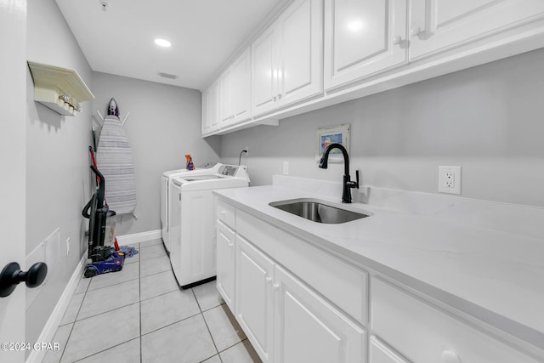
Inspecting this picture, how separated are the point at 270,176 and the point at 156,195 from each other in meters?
1.96

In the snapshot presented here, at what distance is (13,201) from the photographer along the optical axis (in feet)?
1.51

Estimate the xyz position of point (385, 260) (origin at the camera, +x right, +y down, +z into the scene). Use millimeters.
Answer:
(308, 215, 596)

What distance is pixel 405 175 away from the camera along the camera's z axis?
117 centimetres

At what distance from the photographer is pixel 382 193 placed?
4.14 ft

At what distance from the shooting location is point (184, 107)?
3365mm

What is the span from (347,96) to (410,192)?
1.99 ft

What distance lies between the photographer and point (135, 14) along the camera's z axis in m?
1.74

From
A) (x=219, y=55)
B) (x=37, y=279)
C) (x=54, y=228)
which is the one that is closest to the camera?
(x=37, y=279)

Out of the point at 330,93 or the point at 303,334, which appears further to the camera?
the point at 330,93

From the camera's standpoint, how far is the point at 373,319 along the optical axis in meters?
0.63

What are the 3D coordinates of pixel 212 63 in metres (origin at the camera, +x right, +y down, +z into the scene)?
(-0.67, -1.35, 2.51)

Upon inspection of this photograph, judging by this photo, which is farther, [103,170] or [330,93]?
[103,170]

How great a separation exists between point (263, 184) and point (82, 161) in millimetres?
2001

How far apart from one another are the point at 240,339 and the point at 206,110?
278 centimetres

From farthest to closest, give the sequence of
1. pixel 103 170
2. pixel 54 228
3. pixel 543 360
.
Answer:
pixel 103 170, pixel 54 228, pixel 543 360

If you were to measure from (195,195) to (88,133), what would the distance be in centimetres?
179

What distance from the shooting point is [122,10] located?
5.55ft

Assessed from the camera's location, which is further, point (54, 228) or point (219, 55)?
point (219, 55)

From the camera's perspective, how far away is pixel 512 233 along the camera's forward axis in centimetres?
82

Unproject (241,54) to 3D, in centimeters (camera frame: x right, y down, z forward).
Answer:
(-29, -121, 211)

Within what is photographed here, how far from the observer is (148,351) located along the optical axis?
4.51 ft

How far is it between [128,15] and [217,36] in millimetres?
688
